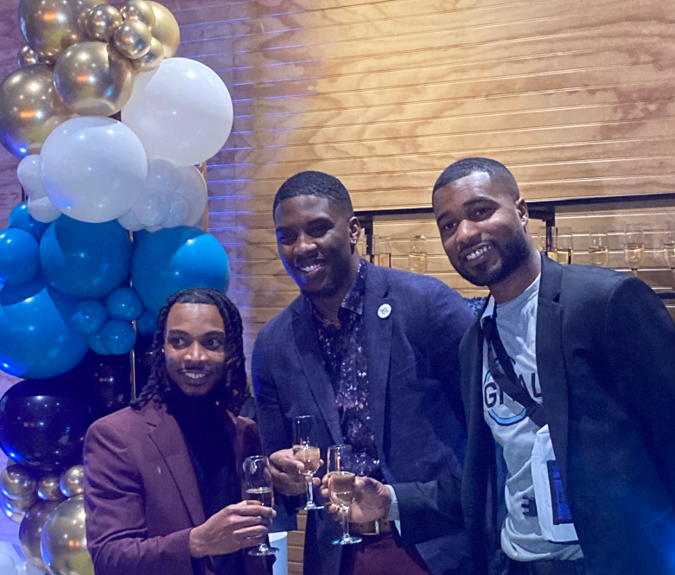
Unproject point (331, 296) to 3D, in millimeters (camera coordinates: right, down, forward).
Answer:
(-20, 29, 2539)

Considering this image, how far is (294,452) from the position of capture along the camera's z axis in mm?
2289

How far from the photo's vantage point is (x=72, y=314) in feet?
9.75

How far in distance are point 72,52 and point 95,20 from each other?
171 millimetres

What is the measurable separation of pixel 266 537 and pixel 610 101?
2778 millimetres

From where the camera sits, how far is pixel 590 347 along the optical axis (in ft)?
6.21

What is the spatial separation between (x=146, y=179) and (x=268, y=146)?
5.37 feet

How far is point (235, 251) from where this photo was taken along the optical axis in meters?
4.61

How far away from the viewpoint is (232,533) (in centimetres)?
211

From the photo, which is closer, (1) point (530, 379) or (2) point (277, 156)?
(1) point (530, 379)

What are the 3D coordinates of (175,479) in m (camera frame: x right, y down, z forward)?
(-0.49, 0.58, 2.30)

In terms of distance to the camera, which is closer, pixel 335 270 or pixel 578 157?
pixel 335 270

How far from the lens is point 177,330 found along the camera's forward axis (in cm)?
239

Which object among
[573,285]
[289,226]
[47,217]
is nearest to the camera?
[573,285]

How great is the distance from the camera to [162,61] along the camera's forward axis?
3.06 metres

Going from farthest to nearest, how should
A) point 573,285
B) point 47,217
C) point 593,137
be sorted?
point 593,137 → point 47,217 → point 573,285

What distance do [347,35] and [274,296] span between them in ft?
5.10

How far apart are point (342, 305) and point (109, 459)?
0.88 metres

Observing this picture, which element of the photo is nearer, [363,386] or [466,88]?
[363,386]

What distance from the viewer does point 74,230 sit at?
116 inches

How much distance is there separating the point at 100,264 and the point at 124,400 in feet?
1.90

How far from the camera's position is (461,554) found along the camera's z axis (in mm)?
2379

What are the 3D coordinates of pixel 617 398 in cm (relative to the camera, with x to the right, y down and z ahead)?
(69, 27, 187)
